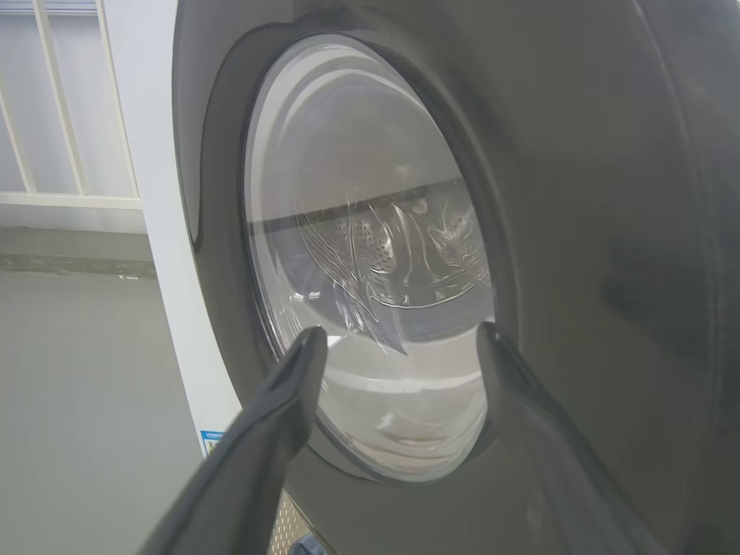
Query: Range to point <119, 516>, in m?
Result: 0.595
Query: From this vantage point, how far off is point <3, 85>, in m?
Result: 1.187
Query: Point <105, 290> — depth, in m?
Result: 1.264
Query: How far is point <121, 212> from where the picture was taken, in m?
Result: 1.448
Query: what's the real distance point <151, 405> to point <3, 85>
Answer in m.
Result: 1.137
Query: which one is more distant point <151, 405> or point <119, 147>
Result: point <119, 147>
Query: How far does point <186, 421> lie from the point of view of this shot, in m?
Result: 0.761
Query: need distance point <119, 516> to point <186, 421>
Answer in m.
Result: 0.187
